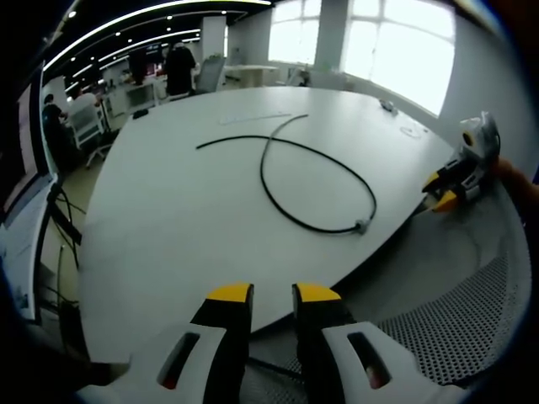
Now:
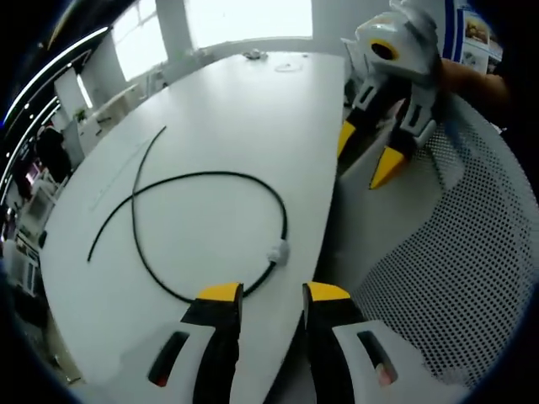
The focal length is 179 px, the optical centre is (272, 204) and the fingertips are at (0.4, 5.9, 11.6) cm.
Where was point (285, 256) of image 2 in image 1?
[365, 229]
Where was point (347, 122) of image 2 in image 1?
[436, 172]
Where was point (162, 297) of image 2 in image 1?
[271, 210]
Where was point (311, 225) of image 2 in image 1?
[387, 223]
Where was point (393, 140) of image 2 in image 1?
[454, 188]
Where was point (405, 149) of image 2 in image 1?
[459, 196]
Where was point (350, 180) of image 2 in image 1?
[421, 216]
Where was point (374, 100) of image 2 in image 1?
[454, 167]
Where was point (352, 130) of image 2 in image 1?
[436, 177]
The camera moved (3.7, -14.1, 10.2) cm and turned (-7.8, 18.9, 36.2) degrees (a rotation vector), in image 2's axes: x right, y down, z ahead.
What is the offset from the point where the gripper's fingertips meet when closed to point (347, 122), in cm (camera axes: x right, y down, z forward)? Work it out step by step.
Same point in image 1: (436, 172)
Lens distortion: too large to triangulate
Depth ≈ 17.8 cm
Right of the camera ≈ 8.6 cm
Down from the camera ≈ -9.4 cm
Offset = (right, down, depth) − fingertips = (8.6, -9.4, 17.8) − (0.4, 5.9, 11.6) = (8.2, -15.3, 6.2) cm
If I closed now, would that point be between the fingertips? no
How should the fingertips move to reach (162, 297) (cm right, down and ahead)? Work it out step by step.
Same point in image 1: (271, 210)
Lens distortion: too large to triangulate
Depth ≈ 20.1 cm
Right of the camera ≈ -16.2 cm
Down from the camera ≈ 13.8 cm
Offset = (right, down, depth) − fingertips = (-16.2, 13.8, 20.1) − (0.4, 5.9, 11.6) = (-16.6, 7.9, 8.5) cm
If I closed now, would that point be between the fingertips? no
